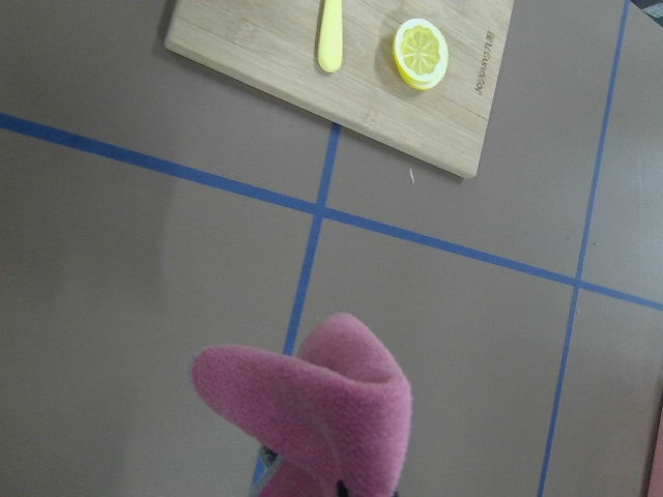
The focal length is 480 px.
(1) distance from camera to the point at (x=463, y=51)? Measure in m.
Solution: 0.498 m
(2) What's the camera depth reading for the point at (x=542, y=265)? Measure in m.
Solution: 0.593 m
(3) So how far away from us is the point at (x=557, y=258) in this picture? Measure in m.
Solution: 0.606 m
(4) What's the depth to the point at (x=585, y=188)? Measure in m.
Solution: 0.629 m
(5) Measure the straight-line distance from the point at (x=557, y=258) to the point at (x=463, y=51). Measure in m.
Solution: 0.283 m
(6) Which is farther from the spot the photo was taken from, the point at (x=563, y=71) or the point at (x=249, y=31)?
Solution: the point at (x=563, y=71)
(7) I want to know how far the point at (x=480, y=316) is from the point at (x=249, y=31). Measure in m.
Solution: 0.377 m
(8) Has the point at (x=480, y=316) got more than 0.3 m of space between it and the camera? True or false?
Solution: true
